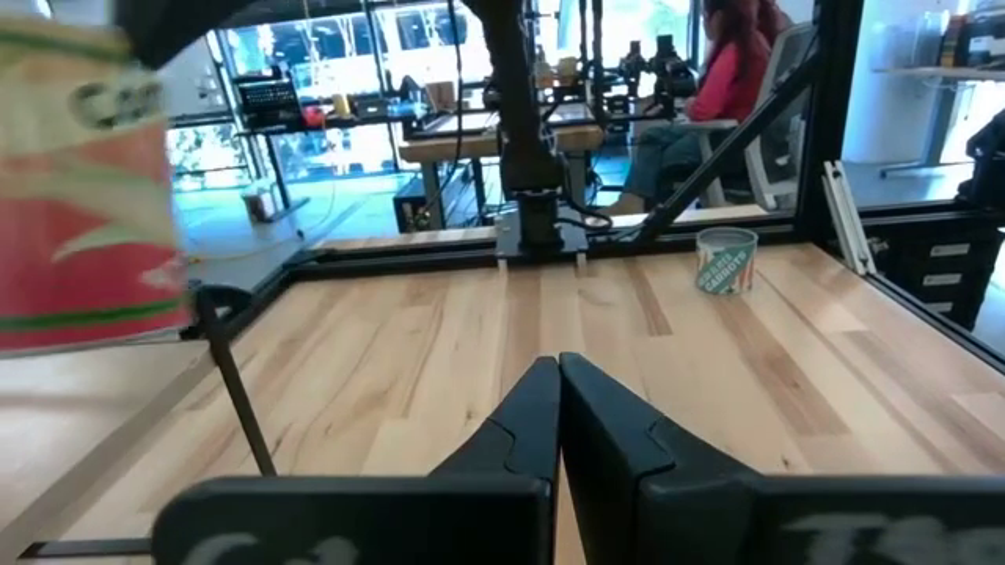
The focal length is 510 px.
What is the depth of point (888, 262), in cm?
67.0
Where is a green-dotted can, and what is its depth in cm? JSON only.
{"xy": [727, 244], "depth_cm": 56.1}
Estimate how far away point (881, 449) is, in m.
0.343
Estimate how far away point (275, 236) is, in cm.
352.7
